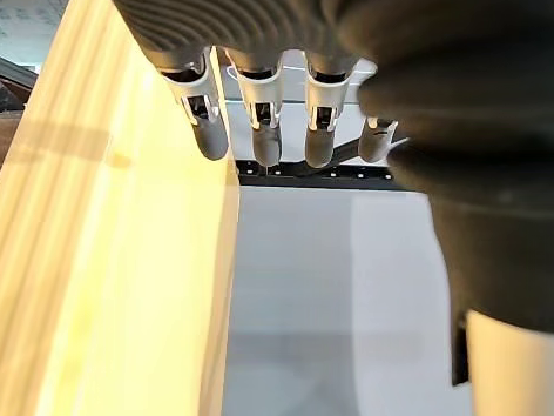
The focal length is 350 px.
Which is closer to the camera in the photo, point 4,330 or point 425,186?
point 425,186

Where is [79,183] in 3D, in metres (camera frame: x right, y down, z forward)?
(-0.077, -0.009, 0.145)

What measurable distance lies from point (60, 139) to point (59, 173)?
0.02 metres

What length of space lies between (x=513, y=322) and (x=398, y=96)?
46 millimetres

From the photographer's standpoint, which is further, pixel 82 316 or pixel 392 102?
pixel 82 316

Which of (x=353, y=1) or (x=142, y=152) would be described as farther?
(x=142, y=152)

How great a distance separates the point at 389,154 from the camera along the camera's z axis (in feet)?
0.25

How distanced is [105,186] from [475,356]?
5.52 inches

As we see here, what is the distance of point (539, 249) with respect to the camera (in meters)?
0.05

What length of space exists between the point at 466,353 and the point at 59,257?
135mm

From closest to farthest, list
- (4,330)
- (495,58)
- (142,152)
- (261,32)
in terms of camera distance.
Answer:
(495,58) < (261,32) < (4,330) < (142,152)

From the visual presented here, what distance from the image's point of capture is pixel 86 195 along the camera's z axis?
5.61 inches

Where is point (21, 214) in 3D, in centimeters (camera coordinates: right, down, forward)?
(-9.6, 0.3, 14.2)

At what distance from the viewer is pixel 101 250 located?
14.1 cm

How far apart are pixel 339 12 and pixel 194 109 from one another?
80mm

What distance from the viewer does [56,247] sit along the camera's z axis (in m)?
0.14

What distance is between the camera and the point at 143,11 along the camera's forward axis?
0.09 m

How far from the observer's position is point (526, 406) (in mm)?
63

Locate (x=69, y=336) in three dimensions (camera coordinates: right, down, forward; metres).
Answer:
(-0.071, 0.044, 0.126)

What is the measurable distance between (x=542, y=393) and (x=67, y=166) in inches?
6.57

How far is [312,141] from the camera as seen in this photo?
162mm

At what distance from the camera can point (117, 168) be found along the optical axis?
156mm

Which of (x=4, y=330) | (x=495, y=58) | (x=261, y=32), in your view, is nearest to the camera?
(x=495, y=58)
